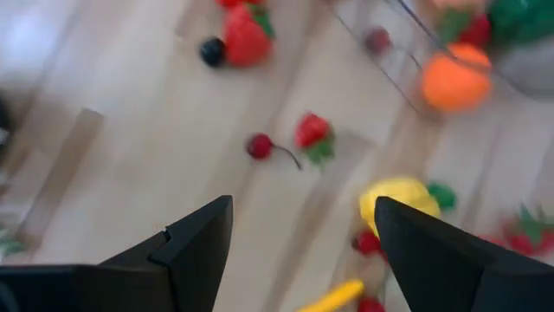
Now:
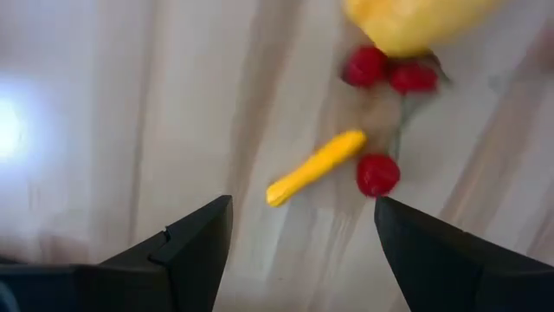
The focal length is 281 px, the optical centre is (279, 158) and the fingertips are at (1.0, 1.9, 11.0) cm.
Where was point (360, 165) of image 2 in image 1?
[360, 306]
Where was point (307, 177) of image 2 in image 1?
[325, 310]
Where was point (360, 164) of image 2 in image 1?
[361, 305]
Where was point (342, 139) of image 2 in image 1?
[348, 285]
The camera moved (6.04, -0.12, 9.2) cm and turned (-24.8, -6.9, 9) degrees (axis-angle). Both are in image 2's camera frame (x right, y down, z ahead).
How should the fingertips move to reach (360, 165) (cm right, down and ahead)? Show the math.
Same point in image 1: (360, 306)
Lens distortion: small
Without the rotation = (360, 306) rotated by (24.8, 6.9, -9) degrees = (399, 161)
Parallax in x = 399 - 360 = 39 px
Pixels from centre = 399 - 279 = 120 px
Depth = (focal length × move right - pixels from centre × move ahead) / parallax = (281 × 6.04 - 120 × 9.2) / 39 = (1697.24 - 1104) / 39 = 593.24 / 39 = 15.2 cm
Right of the camera = (x - centre x) × depth / focal length = (360 - 279) × 15.2 / 281 = 4.4 cm
Down from the camera = (y - centre y) × depth / focal length = (165 - 158) × 15.2 / 281 = 0.4 cm
Offset = (right, down, depth) - fingertips = (4.4, 0.4, 15.2) - (1.0, 1.9, 11.0) = (3.4, -1.5, 4.2) cm
Between the fingers? no
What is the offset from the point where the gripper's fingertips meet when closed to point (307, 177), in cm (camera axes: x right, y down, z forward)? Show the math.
Same point in image 1: (325, 310)
Lens distortion: small
Without the rotation = (325, 310) rotated by (24.8, 6.9, -9) degrees = (366, 168)
Parallax in x = 366 - 307 = 59 px
Pixels from centre = 366 - 279 = 87 px
Depth = (focal length × move right - pixels from centre × move ahead) / parallax = (281 × 6.04 - 87 × 9.2) / 59 = (1697.24 - 800.4) / 59 = 896.84 / 59 = 15.2 cm
Right of the camera = (x - centre x) × depth / focal length = (307 - 279) × 15.2 / 281 = 1.5 cm
Down from the camera = (y - centre y) × depth / focal length = (177 - 158) × 15.2 / 281 = 1.0 cm
Offset = (right, down, depth) - fingertips = (1.5, 1.0, 15.2) - (1.0, 1.9, 11.0) = (0.5, -0.9, 4.2) cm
Between the fingers? no
